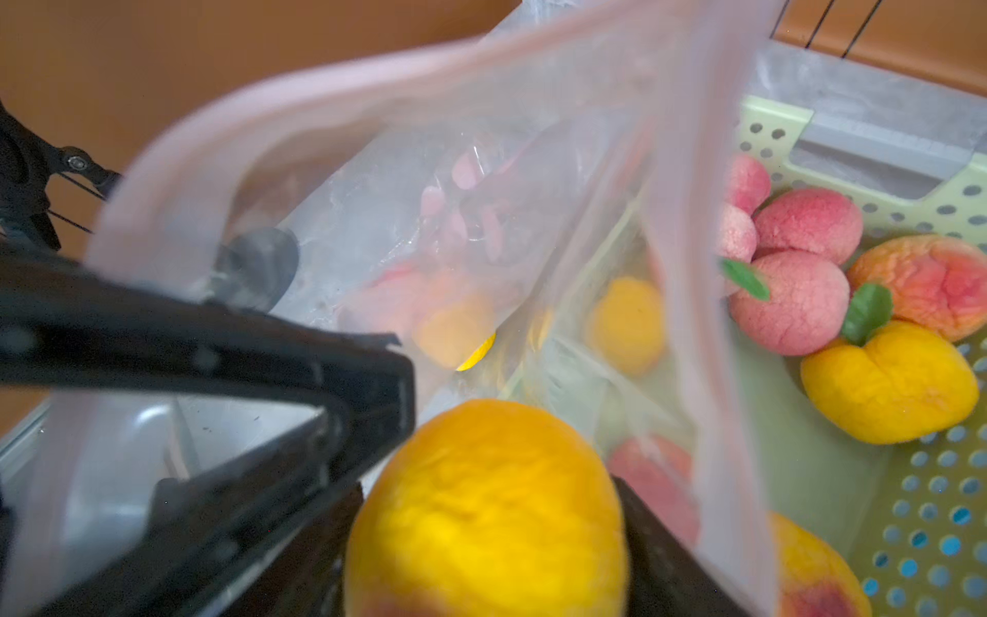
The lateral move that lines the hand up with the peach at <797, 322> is 190 millimeters to the right.
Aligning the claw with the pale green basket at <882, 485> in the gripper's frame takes 241 millimeters to the right and 99 millimeters down.
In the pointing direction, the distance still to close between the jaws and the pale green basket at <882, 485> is 81 millimeters.
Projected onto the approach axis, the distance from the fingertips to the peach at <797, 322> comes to 123 millimeters.
